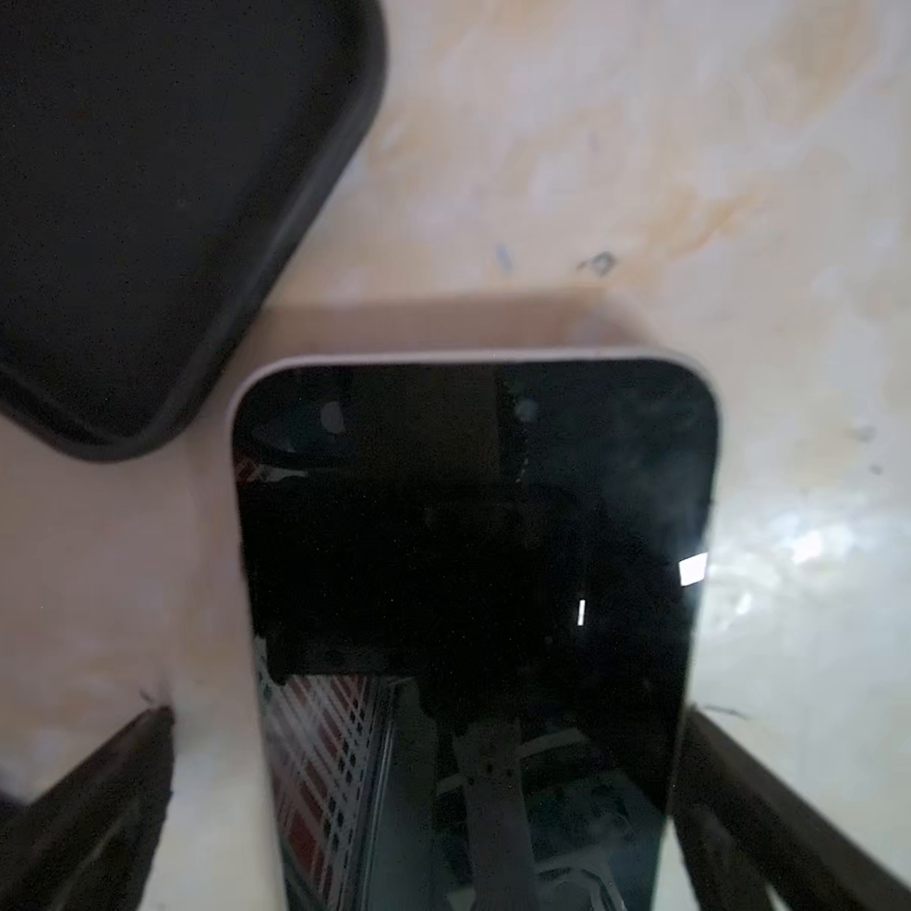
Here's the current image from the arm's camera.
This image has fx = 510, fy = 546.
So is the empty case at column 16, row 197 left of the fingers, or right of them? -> left
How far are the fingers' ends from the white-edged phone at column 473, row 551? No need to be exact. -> 4 centimeters
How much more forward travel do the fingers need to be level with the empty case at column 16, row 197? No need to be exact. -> 2 centimeters
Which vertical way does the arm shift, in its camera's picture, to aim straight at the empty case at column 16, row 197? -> up
